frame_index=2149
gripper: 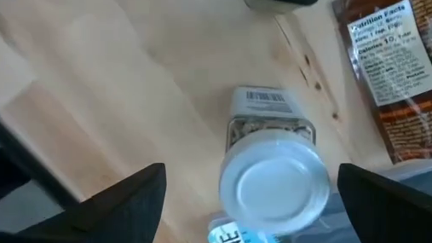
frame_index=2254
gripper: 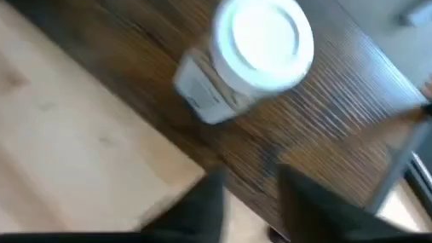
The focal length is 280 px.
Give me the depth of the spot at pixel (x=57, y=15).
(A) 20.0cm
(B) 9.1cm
(A) 20.0cm
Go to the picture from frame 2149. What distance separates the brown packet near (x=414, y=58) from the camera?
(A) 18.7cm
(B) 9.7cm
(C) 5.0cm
(A) 18.7cm
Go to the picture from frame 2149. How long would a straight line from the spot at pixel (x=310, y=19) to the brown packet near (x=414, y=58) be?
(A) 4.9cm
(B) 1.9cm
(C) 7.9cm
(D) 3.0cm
(C) 7.9cm
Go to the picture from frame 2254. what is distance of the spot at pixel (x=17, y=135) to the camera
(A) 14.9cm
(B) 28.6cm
(B) 28.6cm
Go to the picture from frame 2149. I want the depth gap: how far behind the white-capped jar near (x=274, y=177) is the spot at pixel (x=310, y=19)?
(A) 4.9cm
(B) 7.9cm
(B) 7.9cm
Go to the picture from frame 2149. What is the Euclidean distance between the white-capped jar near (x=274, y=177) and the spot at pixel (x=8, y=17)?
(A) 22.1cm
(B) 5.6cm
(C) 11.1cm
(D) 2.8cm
(A) 22.1cm
